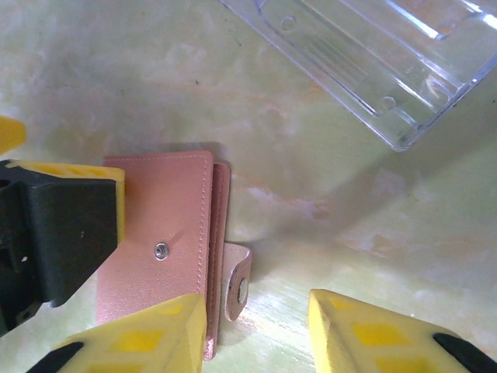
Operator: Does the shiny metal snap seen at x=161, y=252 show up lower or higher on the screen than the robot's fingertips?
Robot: higher
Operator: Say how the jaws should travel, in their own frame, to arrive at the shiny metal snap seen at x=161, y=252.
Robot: left 4.9 cm / down 2.6 cm / forward 6.2 cm
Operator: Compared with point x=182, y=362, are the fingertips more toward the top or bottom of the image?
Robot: top
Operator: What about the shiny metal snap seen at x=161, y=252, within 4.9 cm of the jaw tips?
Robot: no
